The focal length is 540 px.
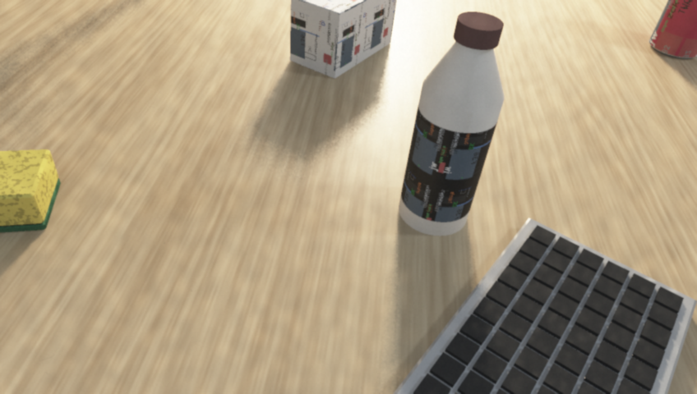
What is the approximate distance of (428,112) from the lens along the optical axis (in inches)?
14.87

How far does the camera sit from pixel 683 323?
1.220 ft

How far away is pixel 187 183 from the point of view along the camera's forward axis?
0.460 m

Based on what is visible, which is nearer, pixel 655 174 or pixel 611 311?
pixel 611 311

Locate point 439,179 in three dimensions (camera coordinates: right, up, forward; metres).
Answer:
(0.067, 0.013, 0.401)

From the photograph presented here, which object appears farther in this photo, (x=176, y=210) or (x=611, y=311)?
(x=176, y=210)

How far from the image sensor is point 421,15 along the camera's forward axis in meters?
0.781

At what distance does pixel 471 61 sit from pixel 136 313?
0.274 m

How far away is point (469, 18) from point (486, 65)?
0.032 m

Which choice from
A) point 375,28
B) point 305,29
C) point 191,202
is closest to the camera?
point 191,202

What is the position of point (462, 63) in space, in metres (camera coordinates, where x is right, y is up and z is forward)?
(0.074, 0.087, 0.356)

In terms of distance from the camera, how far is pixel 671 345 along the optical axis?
1.172 ft

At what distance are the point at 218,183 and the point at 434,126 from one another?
0.638ft

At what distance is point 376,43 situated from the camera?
66.9 cm

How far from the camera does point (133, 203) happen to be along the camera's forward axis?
1.431 ft

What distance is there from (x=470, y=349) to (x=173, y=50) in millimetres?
489

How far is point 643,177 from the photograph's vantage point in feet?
1.715
